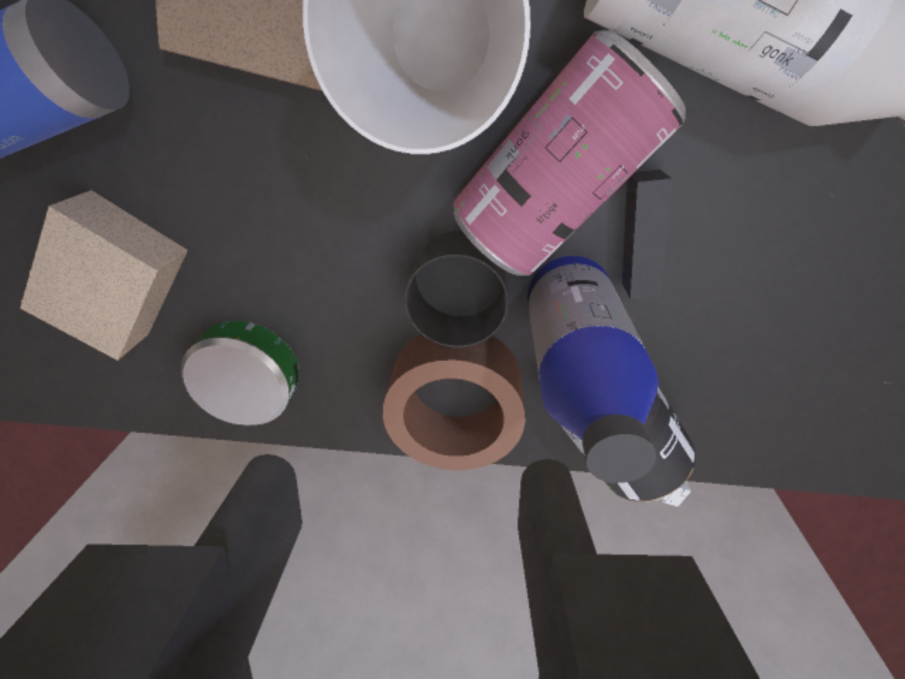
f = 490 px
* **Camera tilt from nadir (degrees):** 32°
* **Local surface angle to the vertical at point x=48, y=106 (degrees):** 49°
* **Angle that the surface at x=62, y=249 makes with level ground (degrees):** 0°
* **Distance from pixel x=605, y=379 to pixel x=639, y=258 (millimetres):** 119 mm
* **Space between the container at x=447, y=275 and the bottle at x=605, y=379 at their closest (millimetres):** 18 mm
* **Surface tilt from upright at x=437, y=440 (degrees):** 0°
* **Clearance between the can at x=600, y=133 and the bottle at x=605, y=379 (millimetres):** 16 mm
